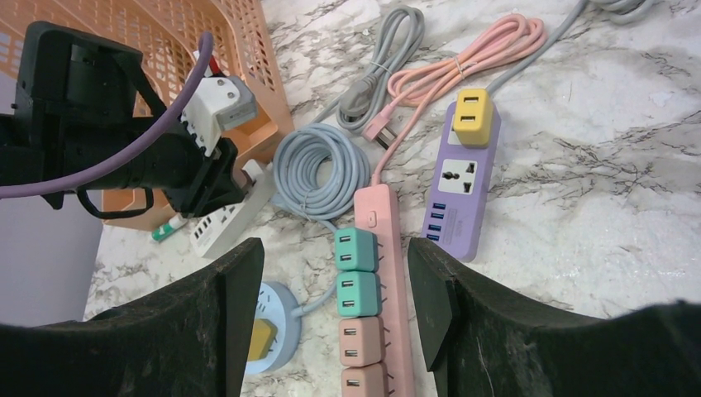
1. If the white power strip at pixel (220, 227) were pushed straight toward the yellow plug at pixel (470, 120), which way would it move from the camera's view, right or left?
right
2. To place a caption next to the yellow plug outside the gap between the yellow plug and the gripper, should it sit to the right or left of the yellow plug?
right
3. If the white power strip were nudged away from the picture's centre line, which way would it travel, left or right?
left
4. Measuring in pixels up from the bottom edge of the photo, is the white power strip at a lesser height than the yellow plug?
yes
